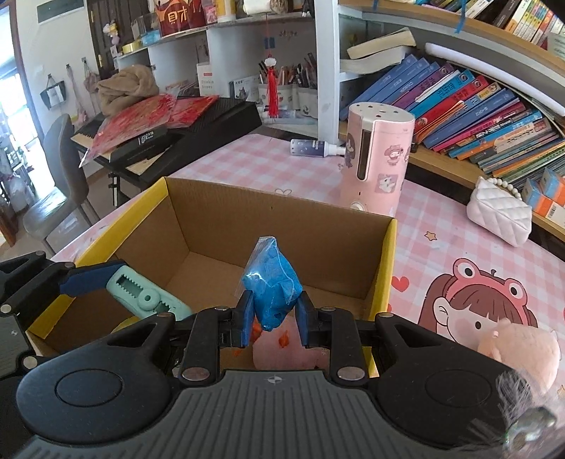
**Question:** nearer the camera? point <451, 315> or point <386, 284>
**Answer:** Point <386, 284>.

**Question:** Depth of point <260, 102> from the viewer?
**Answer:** 744 mm.

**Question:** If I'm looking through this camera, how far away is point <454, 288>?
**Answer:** 266 mm.

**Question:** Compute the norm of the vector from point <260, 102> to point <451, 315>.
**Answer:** 750 mm.

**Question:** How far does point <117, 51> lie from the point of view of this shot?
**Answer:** 1307 mm.

